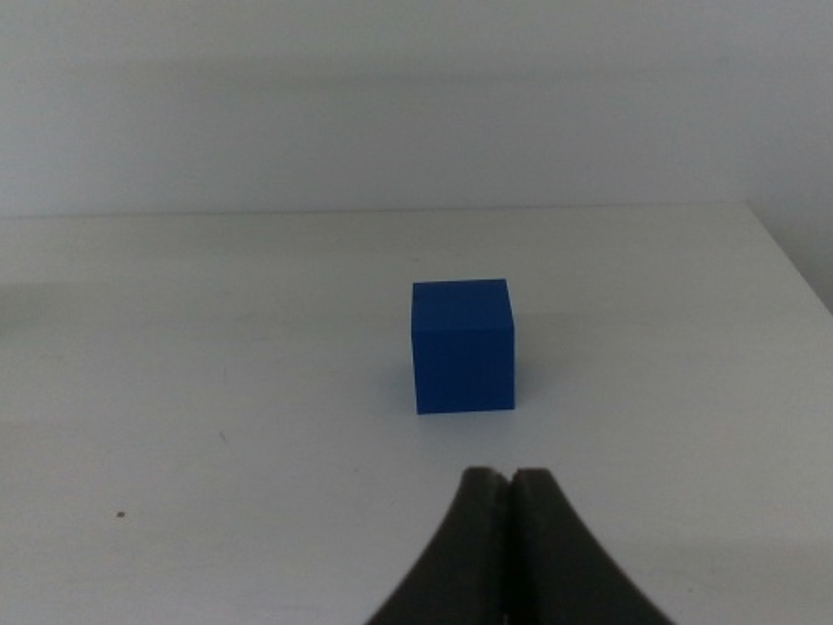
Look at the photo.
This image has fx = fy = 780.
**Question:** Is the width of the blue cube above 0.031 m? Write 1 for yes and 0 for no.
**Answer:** 1

